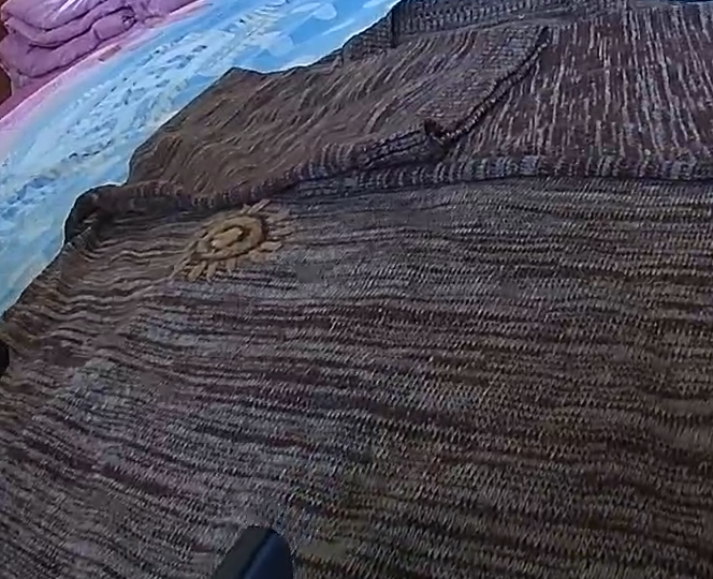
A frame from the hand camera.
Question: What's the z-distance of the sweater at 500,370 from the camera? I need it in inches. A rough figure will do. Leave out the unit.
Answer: 6

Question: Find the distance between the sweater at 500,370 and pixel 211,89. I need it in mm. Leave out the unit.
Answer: 361

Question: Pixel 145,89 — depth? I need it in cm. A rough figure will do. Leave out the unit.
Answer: 62

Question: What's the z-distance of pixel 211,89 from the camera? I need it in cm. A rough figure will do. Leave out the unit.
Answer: 45

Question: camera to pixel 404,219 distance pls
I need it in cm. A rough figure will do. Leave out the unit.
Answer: 23

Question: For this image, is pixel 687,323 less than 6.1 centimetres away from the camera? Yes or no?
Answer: no

